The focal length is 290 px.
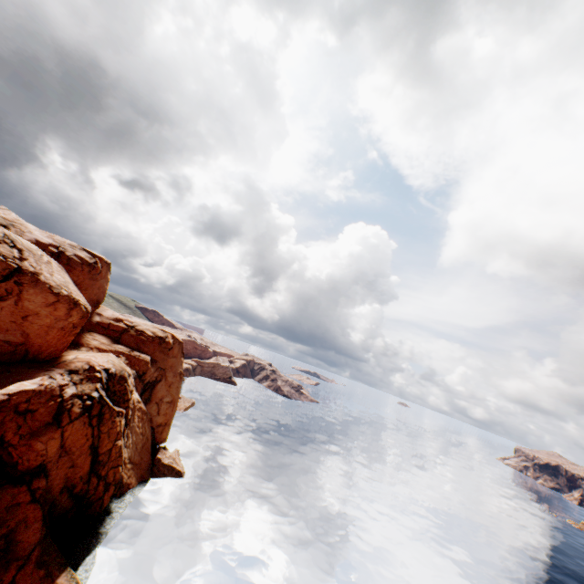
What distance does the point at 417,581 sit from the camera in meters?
40.8

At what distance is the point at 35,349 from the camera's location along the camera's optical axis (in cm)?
3156

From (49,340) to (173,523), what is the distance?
26.4 meters

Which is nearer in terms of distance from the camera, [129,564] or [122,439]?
[129,564]

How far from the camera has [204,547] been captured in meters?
34.0

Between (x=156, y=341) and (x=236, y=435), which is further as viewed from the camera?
(x=236, y=435)

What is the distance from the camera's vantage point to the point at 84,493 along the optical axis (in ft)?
102

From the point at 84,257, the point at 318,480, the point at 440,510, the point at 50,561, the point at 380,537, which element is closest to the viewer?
the point at 50,561

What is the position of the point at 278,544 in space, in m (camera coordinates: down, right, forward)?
(33.40, -1.75, 38.66)

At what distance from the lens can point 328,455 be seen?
261 ft

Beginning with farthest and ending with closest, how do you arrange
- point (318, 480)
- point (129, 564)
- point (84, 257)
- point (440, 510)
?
1. point (440, 510)
2. point (318, 480)
3. point (84, 257)
4. point (129, 564)

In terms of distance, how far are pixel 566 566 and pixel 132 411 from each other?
93.6 m

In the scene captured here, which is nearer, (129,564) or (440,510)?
(129,564)

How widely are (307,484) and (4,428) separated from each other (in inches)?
2013

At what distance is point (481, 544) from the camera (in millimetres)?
58906

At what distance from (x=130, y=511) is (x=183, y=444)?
2209 centimetres

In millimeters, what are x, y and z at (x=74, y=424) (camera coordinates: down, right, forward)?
(13122, -21509, 28859)

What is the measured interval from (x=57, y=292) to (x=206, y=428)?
49.0 metres

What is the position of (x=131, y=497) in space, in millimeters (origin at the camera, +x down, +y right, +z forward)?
(26558, -20669, 37688)

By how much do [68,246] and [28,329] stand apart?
1445 cm

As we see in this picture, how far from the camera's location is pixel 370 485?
69.1 meters

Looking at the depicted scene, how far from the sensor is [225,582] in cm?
3028

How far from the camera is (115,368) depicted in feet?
118
